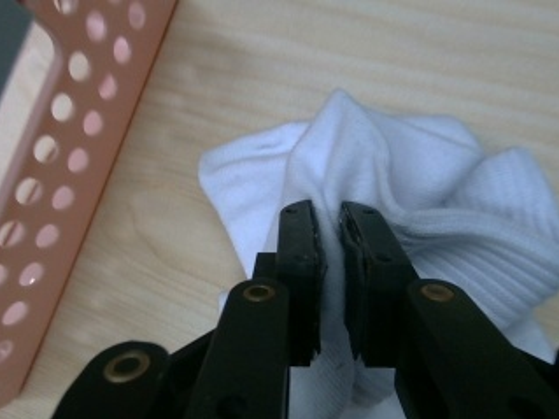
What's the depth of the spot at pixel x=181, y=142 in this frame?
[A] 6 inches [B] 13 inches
[A]
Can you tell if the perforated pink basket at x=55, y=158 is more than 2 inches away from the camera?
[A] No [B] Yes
[B]
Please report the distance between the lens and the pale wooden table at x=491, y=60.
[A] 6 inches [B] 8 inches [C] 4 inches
[A]
